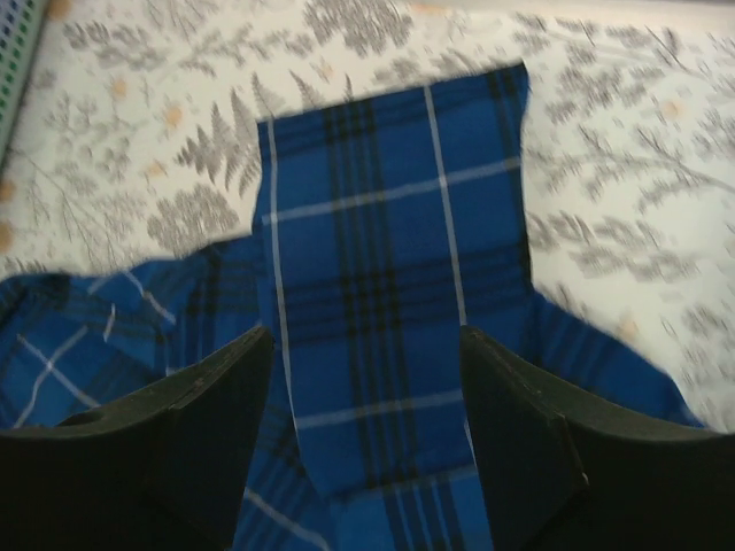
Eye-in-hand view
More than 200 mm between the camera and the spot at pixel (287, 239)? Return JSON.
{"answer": true}
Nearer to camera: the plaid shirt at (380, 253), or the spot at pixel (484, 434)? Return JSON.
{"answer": "spot at pixel (484, 434)"}
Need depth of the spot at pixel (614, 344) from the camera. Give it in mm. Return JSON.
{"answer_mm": 255}
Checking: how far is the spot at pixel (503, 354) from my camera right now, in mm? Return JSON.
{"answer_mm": 117}
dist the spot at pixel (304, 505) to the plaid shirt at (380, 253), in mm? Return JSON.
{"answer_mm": 166}
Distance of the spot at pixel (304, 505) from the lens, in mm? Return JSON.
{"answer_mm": 282}
